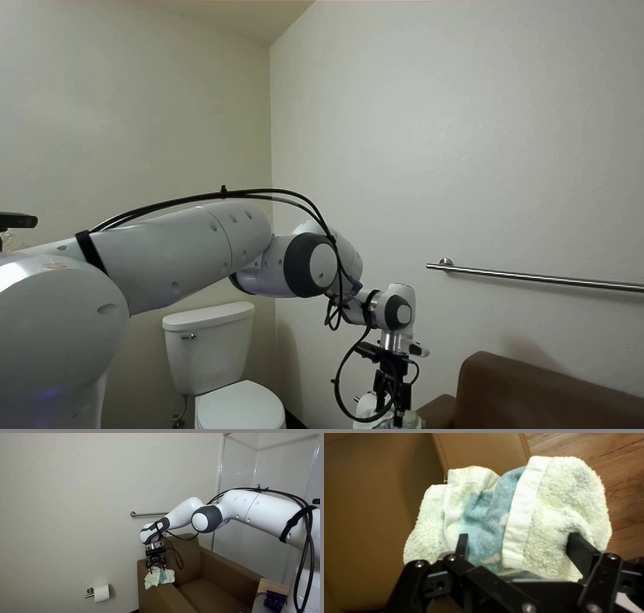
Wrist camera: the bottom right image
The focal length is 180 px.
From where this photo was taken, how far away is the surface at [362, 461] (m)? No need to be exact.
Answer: About 0.48 m.
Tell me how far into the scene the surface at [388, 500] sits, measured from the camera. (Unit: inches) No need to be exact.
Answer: About 19 in.
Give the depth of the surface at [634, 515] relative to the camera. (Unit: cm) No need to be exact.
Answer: About 82 cm.
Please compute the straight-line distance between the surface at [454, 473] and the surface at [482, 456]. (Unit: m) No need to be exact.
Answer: About 0.05 m.
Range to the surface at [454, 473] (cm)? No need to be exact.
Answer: About 19 cm.
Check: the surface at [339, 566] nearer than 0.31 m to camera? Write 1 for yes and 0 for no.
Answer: 0
